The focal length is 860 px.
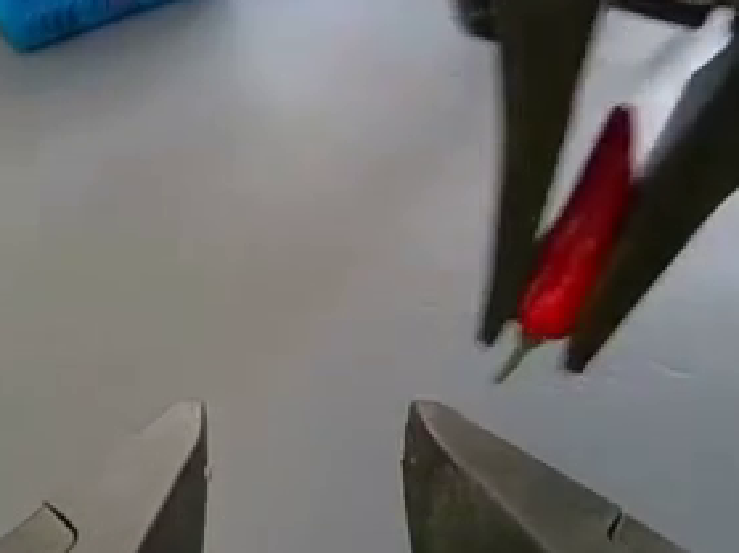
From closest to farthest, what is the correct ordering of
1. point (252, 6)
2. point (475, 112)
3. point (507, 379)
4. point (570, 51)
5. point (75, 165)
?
1. point (570, 51)
2. point (507, 379)
3. point (75, 165)
4. point (475, 112)
5. point (252, 6)

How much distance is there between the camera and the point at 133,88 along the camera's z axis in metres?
0.39

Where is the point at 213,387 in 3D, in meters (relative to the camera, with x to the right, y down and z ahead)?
(-0.050, 0.036, 0.271)

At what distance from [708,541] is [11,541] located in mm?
229

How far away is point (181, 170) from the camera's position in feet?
1.14

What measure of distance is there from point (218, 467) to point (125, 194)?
132 millimetres

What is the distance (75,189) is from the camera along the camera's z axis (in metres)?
0.33

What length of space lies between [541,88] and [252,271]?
16.1cm

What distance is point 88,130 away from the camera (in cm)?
36.0

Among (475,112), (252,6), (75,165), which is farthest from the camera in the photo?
(252,6)

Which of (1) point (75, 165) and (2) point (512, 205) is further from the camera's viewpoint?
(1) point (75, 165)

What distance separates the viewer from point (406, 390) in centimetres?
27.8

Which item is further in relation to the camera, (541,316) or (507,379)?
(507,379)

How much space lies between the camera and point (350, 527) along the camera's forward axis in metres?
0.24

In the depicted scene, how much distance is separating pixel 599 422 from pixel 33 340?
18.4 cm

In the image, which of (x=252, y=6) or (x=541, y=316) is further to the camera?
(x=252, y=6)

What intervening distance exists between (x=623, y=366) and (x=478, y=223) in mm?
78

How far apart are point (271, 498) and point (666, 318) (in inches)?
6.01

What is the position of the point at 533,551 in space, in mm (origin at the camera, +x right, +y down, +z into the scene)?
(13, 22, 72)

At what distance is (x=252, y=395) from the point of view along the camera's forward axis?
270 mm

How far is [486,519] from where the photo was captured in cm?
8.1

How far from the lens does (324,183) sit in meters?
0.35

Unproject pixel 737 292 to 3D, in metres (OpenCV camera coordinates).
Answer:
(0.127, 0.006, 0.325)
